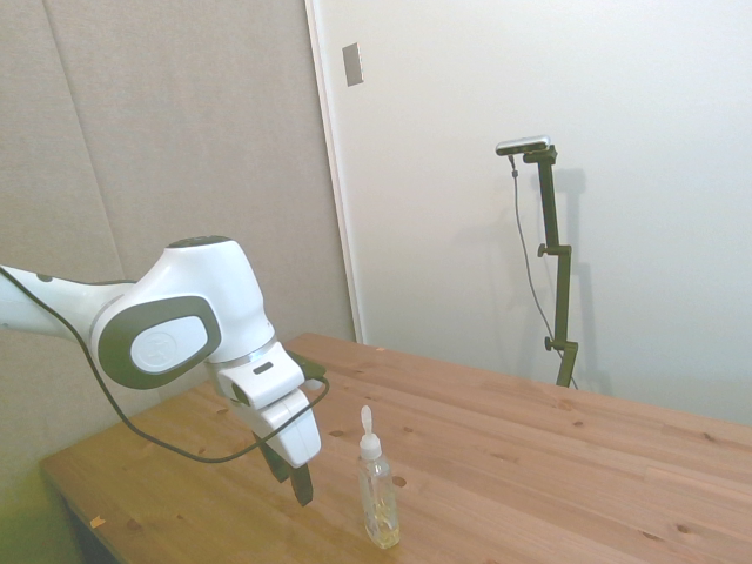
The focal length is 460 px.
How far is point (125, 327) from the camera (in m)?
0.42
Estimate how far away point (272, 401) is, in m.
0.48
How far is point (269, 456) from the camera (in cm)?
62.5
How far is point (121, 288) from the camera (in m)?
0.51
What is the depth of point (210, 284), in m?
0.48
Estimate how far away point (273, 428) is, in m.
0.48
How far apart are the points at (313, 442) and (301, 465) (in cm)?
7.1
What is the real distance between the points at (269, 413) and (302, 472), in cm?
12.3
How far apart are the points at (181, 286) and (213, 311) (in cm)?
4.0
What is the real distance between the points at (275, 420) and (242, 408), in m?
0.12
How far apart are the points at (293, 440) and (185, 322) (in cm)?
16.7
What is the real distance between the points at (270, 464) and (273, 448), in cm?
2.3
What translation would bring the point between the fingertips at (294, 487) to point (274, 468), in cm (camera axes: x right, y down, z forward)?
-3.1, -1.7, 1.9
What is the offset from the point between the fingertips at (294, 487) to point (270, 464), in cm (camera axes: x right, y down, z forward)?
-3.5, -2.4, 1.5
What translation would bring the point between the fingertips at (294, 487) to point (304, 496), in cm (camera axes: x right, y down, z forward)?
2.0, -0.7, -4.1
